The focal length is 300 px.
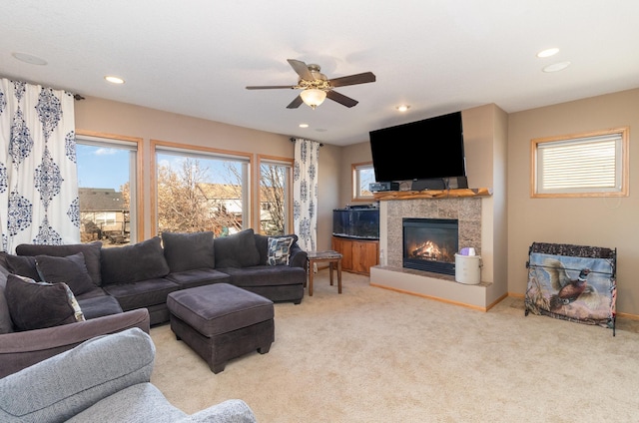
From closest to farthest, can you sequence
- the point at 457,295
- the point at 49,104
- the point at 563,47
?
the point at 563,47, the point at 49,104, the point at 457,295

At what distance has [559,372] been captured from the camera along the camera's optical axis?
235 cm

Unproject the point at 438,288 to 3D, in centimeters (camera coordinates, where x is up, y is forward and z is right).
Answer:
(-105, 411, 162)

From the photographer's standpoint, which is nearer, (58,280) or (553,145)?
(58,280)

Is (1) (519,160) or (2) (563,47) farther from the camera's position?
(1) (519,160)

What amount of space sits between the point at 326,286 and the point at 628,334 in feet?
11.5

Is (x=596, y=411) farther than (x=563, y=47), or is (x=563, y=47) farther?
(x=563, y=47)

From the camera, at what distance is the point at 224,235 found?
483 centimetres

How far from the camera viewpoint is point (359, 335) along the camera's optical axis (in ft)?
9.86

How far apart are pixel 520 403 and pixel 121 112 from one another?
4.84 metres

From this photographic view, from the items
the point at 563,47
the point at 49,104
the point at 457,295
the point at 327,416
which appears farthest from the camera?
the point at 457,295

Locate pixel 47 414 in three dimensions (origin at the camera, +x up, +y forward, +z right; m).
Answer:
(-0.64, 0.95, -0.86)

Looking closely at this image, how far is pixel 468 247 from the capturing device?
4047 mm

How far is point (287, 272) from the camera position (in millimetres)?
3965

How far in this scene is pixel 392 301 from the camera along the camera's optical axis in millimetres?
4078

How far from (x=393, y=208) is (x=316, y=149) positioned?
1.92m

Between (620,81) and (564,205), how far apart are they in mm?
1451

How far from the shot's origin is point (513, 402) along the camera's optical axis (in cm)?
199

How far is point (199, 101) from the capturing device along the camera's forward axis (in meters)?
3.67

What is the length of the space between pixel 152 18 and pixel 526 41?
2.74 meters

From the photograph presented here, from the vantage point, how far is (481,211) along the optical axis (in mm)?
3977

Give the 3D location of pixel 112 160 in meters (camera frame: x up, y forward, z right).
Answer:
(0.65, 3.85, -2.64)

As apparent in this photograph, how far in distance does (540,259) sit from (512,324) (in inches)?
34.4
